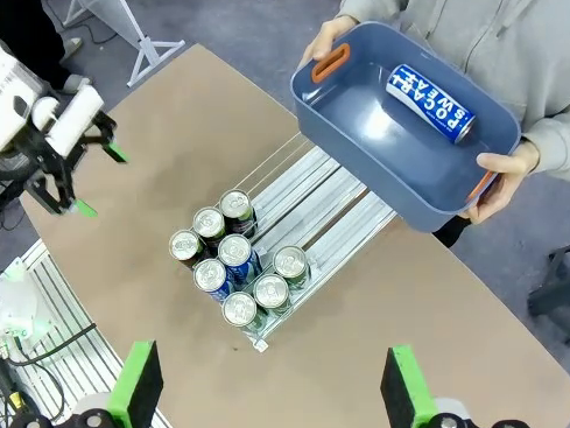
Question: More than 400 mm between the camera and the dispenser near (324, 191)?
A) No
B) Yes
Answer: B

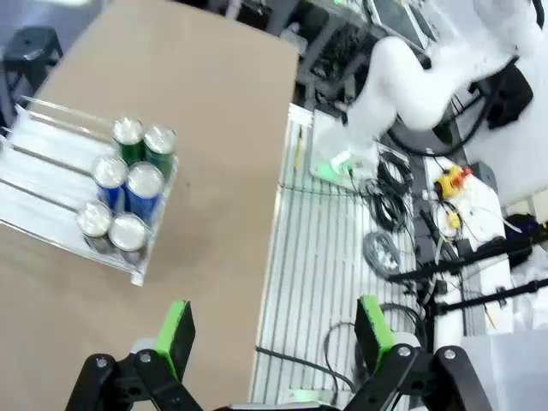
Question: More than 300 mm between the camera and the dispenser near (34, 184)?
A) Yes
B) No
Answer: A

